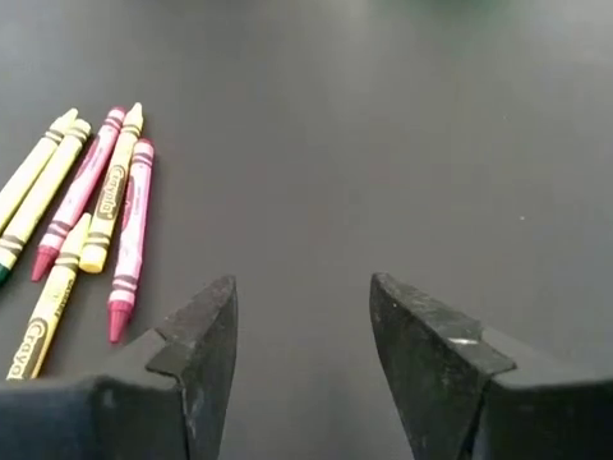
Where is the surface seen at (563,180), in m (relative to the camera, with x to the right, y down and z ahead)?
(0.114, -0.022, 0.195)

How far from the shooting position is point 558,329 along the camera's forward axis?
15.4 cm

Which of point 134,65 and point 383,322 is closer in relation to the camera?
point 383,322

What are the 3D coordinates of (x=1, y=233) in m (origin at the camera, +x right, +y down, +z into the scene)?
(-0.122, 0.001, 0.153)

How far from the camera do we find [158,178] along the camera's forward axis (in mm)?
179

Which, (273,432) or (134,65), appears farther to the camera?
(134,65)

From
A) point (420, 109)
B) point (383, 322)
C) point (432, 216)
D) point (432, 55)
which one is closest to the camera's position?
point (383, 322)

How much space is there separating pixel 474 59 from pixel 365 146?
101mm

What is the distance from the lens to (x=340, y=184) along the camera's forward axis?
0.184 m

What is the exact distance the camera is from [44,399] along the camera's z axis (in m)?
0.033

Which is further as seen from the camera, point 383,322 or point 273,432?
point 273,432

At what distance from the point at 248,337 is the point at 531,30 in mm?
257

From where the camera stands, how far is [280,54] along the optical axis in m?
0.238

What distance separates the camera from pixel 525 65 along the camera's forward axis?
0.244m

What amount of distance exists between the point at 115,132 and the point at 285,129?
3.17 inches

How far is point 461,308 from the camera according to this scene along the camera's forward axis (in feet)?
0.509

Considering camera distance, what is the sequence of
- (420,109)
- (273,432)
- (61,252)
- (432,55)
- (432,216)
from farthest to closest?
(432,55), (420,109), (432,216), (61,252), (273,432)

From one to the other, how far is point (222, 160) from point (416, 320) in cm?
13.0

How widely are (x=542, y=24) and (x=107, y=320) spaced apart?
0.299 metres

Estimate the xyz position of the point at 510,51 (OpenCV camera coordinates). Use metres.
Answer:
(0.118, -0.104, 0.251)

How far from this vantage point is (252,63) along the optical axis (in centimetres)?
23.0

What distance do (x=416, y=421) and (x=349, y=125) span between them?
0.493ft

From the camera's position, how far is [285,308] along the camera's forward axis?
149 mm
